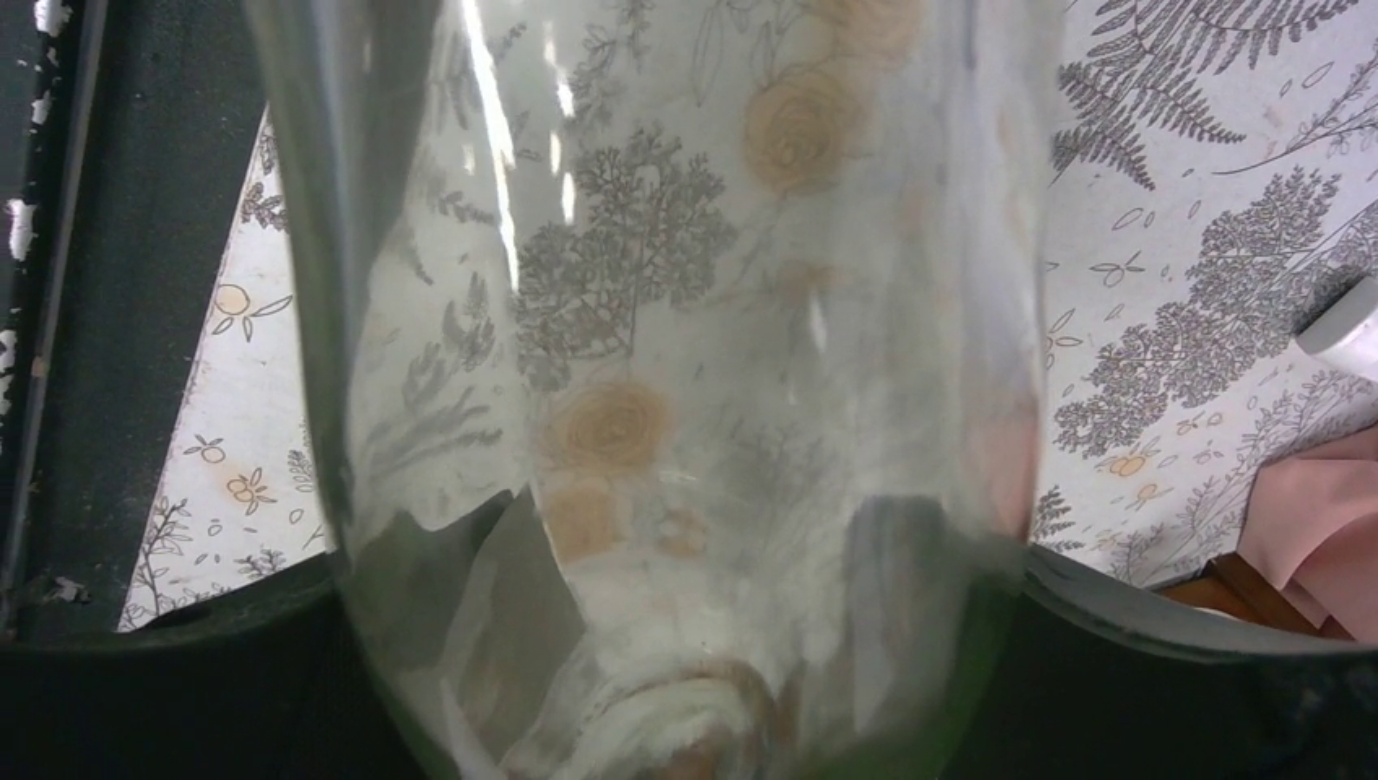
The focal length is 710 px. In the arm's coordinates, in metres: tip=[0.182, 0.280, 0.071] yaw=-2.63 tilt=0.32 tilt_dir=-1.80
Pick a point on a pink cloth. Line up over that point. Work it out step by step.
Pink cloth: pixel (1308, 543)
Spot straight below the gripper: (646, 338)
Error right in the image ≈ 0.284 m
Error up in the image ≈ -0.134 m
Image right, in the arm's axes = (cos(yaw), sin(yaw)) = (cos(-2.63), sin(-2.63)) = (-0.872, -0.490)
Image up, in the arm's axes = (-sin(yaw), cos(yaw)) = (0.490, -0.872)
Move = error right · image right + error up · image up = 0.284 · (-0.872, -0.490) + (-0.134) · (0.490, -0.872) = (-0.313, -0.022) m
New position = tip + move = (0.182, 0.280) + (-0.313, -0.022) = (-0.131, 0.258) m
Length of the move = √((-0.313)² + (-0.022)²) = 0.314 m
Already lined up (within 0.02 m)? 0.314 ≥ 0.02, so no
